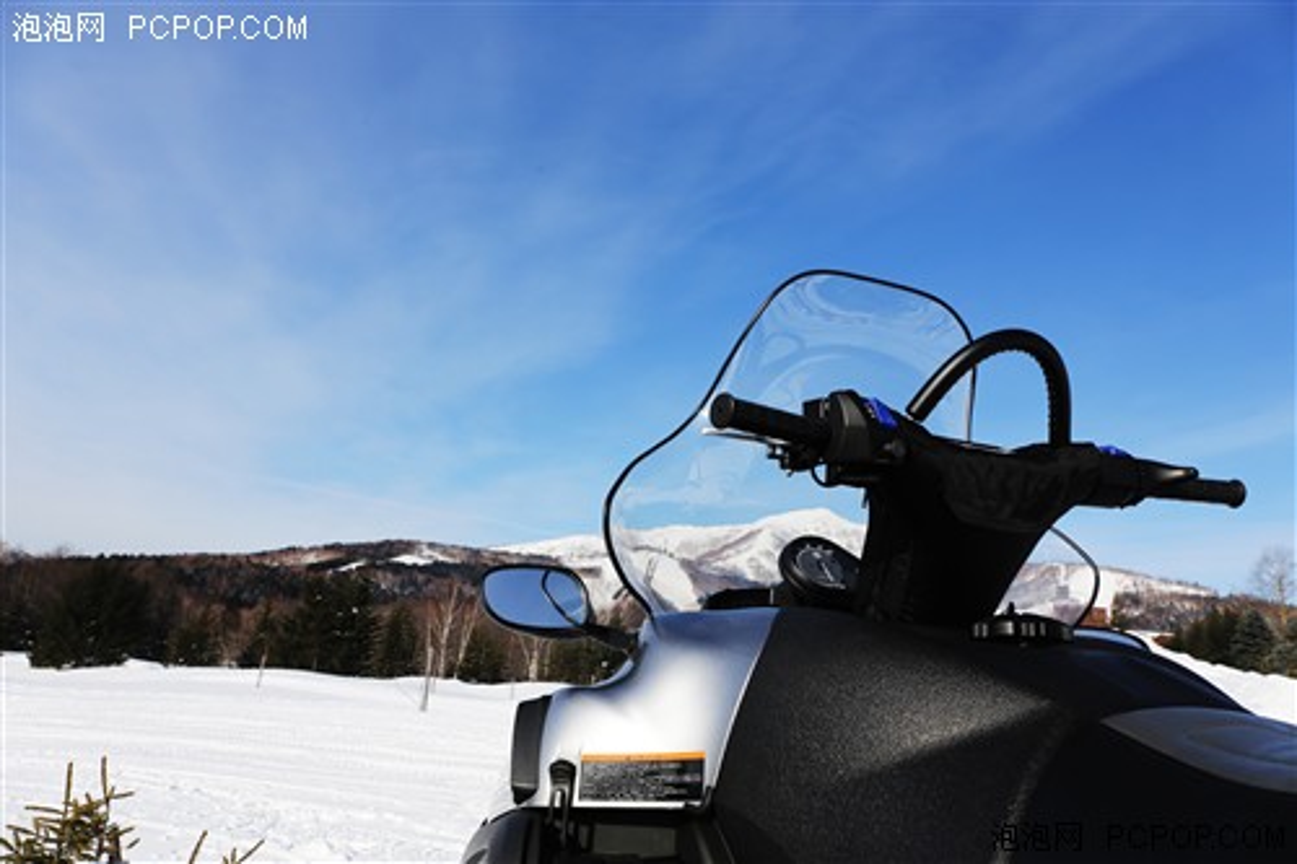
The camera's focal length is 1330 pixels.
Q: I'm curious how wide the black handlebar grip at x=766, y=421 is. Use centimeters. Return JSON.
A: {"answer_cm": 3}
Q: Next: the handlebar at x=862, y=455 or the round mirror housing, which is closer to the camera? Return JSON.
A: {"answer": "handlebar"}
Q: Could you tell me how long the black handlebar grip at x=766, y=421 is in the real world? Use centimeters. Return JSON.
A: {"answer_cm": 14}
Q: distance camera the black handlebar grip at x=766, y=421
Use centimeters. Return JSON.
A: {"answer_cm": 153}
